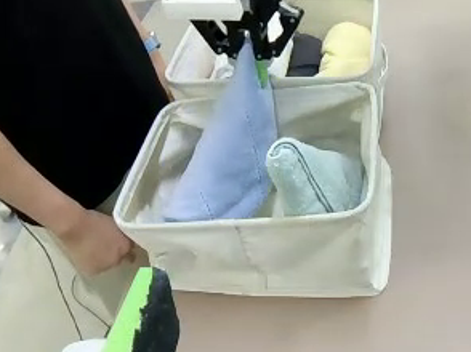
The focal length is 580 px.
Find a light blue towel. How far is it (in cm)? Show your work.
Pixel: (316, 180)
Edge pixels: (314, 148), (314, 213)
Span in the image = 213 − 148 = 65 px
Actual span ≈ 6.5 cm
Depth = focal length × actual span / span in the image = 580 × 6.5 / 65 = 58.0 cm
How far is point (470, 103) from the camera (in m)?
0.846
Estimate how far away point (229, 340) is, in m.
0.596
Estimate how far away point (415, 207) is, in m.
0.712
